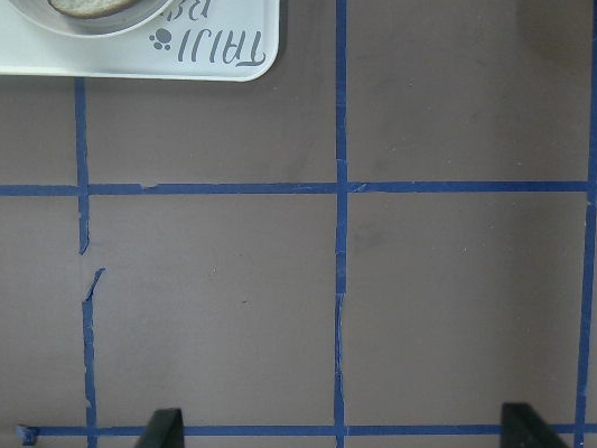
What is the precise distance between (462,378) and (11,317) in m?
0.442

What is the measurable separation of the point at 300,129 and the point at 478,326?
0.841 feet

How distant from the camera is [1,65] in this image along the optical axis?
1.587 ft

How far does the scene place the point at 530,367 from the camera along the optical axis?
50.8 cm

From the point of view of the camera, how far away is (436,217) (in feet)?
1.628

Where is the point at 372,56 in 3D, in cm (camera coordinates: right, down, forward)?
(6.8, -15.5, 48.4)

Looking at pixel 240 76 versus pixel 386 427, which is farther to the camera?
pixel 386 427

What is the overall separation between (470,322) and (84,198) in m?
0.389

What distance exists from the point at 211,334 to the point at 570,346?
35.1 cm

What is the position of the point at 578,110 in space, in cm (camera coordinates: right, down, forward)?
(26.2, -10.6, 48.6)

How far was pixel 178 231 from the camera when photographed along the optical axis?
0.497 metres

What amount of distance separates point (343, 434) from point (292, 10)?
40.9 centimetres

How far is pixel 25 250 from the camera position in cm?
49.6

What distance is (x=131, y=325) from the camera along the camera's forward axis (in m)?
0.504

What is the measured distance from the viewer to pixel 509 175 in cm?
49.2

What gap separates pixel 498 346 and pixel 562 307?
72 mm

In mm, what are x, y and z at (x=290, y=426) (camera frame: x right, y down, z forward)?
(-8, 201, 514)

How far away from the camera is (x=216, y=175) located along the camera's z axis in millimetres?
493

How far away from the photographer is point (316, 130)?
490mm
